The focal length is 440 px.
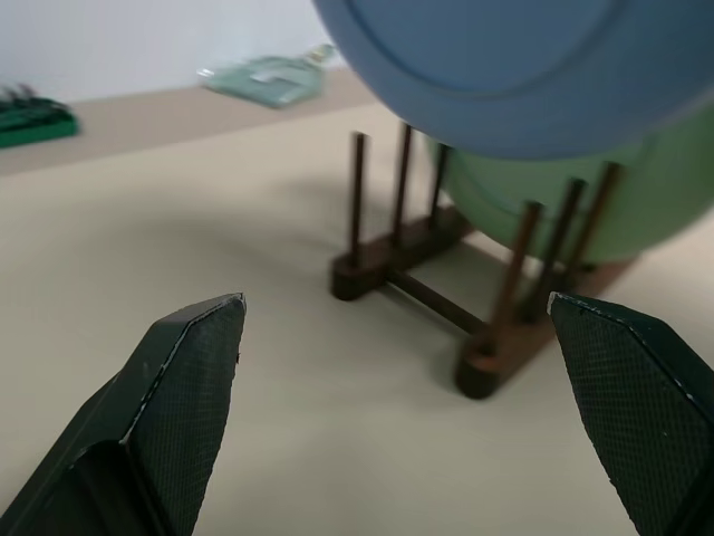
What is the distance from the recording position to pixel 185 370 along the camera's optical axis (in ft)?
0.23

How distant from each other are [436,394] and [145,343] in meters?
0.16

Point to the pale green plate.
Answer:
(580,207)

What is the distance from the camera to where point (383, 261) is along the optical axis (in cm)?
26.8

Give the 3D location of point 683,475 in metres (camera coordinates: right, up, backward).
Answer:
(0.046, -0.029, -0.062)

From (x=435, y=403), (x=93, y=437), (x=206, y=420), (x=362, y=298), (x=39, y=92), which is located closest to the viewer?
(x=93, y=437)

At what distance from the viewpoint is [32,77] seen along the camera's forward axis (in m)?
0.53

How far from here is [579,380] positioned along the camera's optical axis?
0.09 metres

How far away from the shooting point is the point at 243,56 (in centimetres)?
69.5

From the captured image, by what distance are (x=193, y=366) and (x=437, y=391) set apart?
159 mm

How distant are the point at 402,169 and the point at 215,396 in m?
0.21

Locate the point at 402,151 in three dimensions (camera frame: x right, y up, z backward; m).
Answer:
(0.027, 0.071, -0.264)

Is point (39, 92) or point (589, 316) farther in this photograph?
point (39, 92)

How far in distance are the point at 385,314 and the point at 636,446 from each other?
7.33 inches

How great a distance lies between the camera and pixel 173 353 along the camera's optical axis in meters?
0.07

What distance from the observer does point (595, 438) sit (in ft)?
0.28

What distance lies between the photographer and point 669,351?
69 millimetres

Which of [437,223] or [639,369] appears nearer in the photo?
[639,369]
